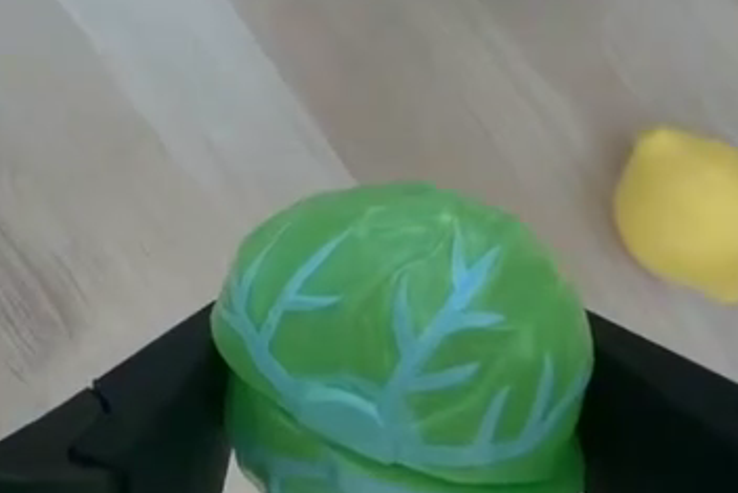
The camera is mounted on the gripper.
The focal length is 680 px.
The TCP must translate sideways to align with the green round produce at (399, 322), by 0.3 cm to the left.
Along the gripper's pointing direction, the yellow lemon at (692, 194) lies ahead of the fingertips by 9.3 cm.
To line the gripper up with the green round produce at (399, 322) in its own frame, it must move 1.8 cm up.
With respect to the gripper tips, the lateral displacement of the yellow lemon at (692, 194) is 9.3 cm to the right.
The z-distance from the camera to the green round produce at (399, 322) is 7.8 cm.
